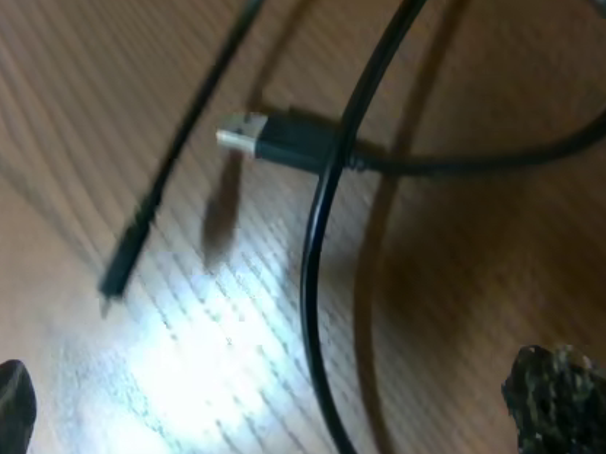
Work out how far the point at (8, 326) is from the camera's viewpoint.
Depth: 18 cm.

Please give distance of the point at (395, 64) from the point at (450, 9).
About 2 cm.

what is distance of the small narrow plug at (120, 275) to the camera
Approximately 17 cm.

